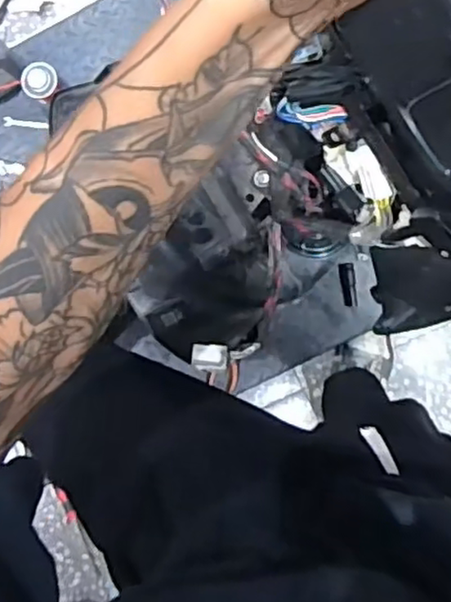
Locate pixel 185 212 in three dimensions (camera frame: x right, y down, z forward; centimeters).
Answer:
(-3.7, -8.0, 56.2)

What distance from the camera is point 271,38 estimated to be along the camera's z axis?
8.00 inches

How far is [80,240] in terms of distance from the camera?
0.235 m

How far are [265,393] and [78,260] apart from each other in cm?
115.9

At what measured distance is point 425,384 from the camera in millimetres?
1414

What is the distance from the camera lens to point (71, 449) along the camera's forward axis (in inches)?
23.14

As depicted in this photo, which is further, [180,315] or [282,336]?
[282,336]

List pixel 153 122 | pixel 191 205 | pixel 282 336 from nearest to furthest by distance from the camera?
pixel 153 122, pixel 191 205, pixel 282 336

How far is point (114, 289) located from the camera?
0.867ft

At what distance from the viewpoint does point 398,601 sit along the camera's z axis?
0.400m

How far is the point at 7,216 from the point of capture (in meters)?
0.237

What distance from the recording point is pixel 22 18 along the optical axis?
4.280ft

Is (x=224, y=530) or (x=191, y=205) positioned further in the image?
(x=191, y=205)

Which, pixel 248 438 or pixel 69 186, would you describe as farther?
pixel 248 438

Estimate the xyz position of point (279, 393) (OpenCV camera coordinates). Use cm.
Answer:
(9.6, 17.1, 138.3)

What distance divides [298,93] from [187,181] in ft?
0.671

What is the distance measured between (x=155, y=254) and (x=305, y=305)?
0.680 m

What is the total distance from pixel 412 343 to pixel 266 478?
3.060 feet

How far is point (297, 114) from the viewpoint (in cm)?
42.1

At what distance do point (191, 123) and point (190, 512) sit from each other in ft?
1.270

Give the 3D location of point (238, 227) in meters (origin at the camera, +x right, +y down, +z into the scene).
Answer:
(0.009, -0.066, 0.557)

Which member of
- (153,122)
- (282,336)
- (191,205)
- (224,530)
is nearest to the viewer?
(153,122)
